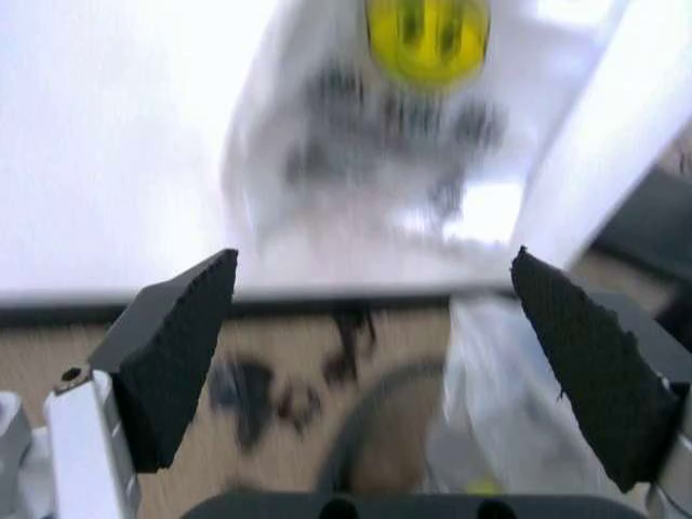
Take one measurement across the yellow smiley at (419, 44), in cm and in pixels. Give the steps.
Physical size ≈ 10.2 cm
Endpoints: (370, 44), (487, 44)
Size in the image = 487 − 370 = 117 px
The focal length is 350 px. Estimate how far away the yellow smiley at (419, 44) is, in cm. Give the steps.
Depth = focal length × physical size / size in the image = 350 × 10.2 / 117 = 30.5 cm
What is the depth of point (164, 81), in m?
0.301
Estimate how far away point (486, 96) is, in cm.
33.6
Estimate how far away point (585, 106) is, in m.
0.446
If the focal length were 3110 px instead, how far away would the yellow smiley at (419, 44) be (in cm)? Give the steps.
Depth = focal length × physical size / size in the image = 3110 × 10.2 / 117 = 271.1 cm
